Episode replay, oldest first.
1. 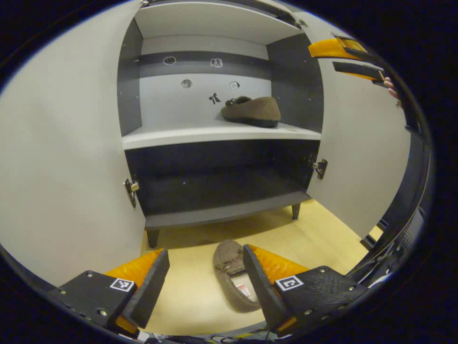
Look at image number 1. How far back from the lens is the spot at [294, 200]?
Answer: About 15.6 inches.
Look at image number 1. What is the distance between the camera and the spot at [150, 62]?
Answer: About 13.3 inches.
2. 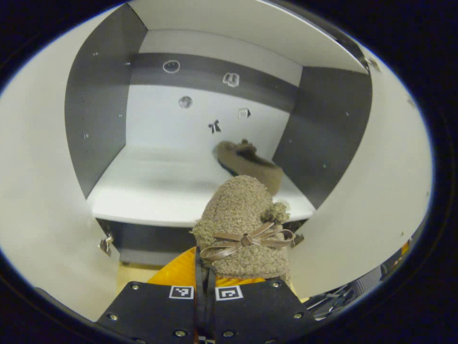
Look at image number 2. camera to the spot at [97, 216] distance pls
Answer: About 6.8 inches.
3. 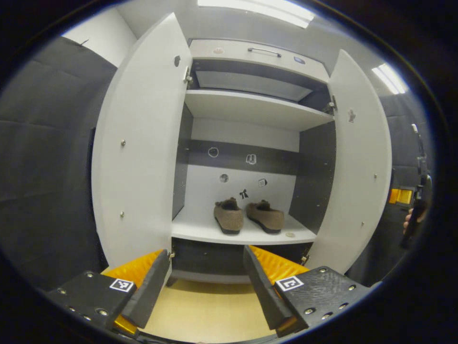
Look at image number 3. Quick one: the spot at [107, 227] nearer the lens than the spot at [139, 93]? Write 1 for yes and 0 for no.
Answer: 1
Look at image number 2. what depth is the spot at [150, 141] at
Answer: About 15.1 inches.
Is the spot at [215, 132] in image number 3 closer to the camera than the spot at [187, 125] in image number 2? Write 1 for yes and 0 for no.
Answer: 0
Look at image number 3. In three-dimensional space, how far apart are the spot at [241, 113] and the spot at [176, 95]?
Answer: About 10.8 inches.
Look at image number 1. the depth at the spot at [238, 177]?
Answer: About 18.8 inches.
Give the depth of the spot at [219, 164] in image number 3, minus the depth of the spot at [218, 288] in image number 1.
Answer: 15.5 inches.
